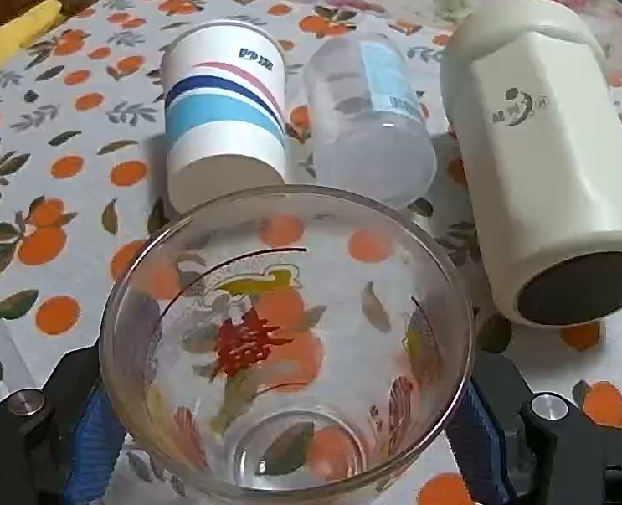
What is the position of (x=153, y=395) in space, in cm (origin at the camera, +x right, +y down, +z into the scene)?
(-3.1, 2.9, 9.7)

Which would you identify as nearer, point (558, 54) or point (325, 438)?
point (325, 438)

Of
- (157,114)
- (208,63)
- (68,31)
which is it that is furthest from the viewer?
(68,31)

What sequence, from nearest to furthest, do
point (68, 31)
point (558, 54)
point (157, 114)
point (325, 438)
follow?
point (325, 438)
point (558, 54)
point (157, 114)
point (68, 31)

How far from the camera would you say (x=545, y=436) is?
0.243 ft

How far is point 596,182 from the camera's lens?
6.11 inches

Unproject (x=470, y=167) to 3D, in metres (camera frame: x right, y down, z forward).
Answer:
(0.068, -0.034, 0.209)

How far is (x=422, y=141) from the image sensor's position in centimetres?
20.9

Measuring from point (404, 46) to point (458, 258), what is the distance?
0.193 meters

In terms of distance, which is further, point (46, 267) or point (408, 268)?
point (46, 267)

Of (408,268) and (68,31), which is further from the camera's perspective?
(68,31)

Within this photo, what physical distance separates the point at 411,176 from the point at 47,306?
0.172 metres

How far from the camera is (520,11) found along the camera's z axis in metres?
0.202

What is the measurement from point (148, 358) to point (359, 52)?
0.189 m

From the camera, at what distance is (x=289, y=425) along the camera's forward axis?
0.140 m

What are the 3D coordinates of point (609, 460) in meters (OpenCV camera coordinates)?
(0.048, 0.036, 0.069)

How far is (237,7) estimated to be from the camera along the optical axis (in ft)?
1.291

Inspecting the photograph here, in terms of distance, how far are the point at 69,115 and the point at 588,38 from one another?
305mm

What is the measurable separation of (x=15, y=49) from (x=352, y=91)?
49.4 centimetres

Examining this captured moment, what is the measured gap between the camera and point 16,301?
20.8 centimetres

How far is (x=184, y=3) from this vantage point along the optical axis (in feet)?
1.329

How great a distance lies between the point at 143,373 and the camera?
0.314 ft

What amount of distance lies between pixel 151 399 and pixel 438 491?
113mm
